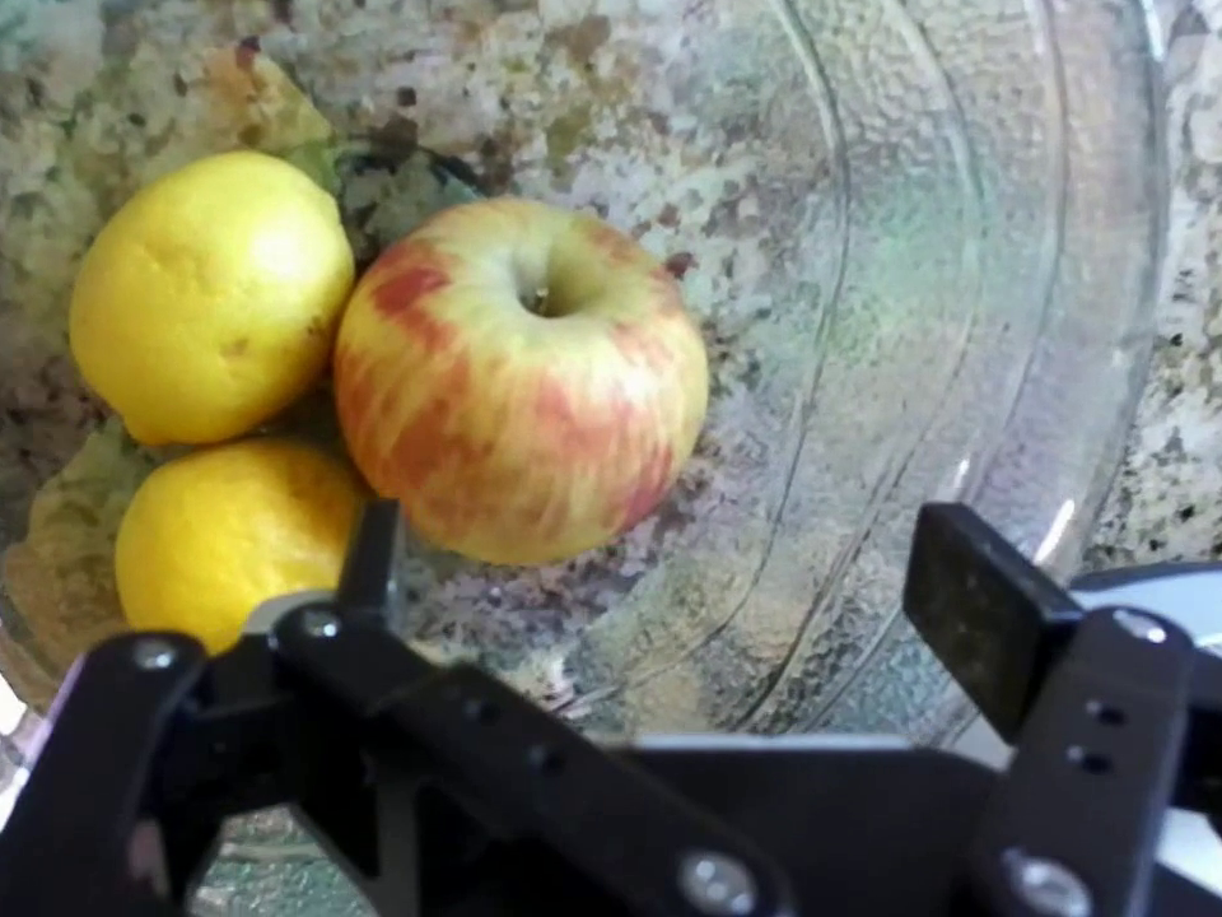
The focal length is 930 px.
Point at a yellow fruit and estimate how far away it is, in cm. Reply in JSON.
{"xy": [218, 271], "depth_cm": 19.0}
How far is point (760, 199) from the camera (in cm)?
25.4
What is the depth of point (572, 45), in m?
0.23
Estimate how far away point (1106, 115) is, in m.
0.17
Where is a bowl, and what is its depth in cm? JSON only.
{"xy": [880, 161], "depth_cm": 20.4}
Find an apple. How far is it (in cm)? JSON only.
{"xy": [517, 348], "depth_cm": 17.8}
